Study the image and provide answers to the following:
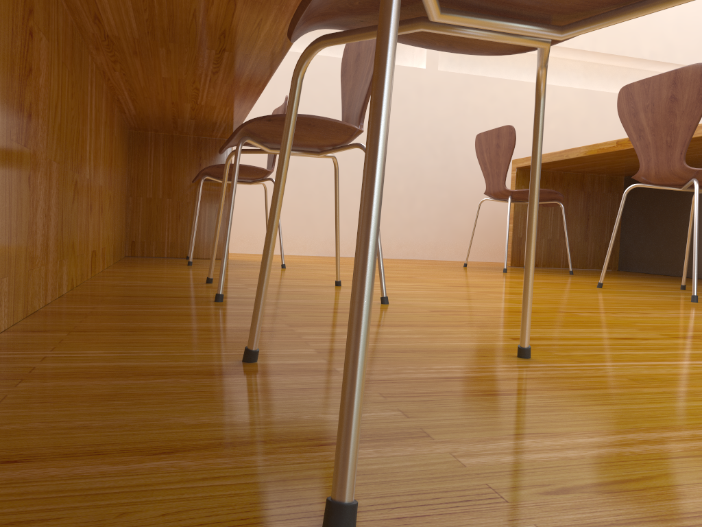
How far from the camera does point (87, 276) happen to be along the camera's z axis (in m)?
1.56

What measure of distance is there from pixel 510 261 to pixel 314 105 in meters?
1.48

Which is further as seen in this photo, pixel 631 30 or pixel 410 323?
pixel 631 30

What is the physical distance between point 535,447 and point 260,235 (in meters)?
3.25

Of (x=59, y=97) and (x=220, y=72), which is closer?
(x=59, y=97)

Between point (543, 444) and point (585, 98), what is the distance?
165 inches

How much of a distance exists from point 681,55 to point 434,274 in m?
3.17

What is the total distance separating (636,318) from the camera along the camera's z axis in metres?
1.30

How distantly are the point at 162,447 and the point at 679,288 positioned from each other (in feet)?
7.62

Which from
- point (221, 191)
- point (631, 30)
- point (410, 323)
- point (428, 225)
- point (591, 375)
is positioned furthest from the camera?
point (631, 30)

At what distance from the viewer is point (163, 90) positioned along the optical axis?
1.84 meters

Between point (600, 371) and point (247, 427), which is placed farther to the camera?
point (600, 371)

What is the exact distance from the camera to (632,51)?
4.25m

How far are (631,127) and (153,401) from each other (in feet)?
6.40

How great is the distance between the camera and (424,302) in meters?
1.40

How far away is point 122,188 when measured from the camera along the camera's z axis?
245 cm

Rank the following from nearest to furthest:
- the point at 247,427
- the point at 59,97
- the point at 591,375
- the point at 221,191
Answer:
the point at 247,427, the point at 591,375, the point at 59,97, the point at 221,191

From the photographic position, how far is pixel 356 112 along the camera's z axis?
4.79 feet

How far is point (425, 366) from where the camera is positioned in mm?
716

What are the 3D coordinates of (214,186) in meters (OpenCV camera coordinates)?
(-0.63, -0.35, 2.79)

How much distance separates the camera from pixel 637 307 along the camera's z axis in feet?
5.02

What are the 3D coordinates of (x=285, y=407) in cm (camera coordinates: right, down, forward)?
(-6, 12, 53)

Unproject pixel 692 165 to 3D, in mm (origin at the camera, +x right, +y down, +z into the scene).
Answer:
(1665, -480, 2967)
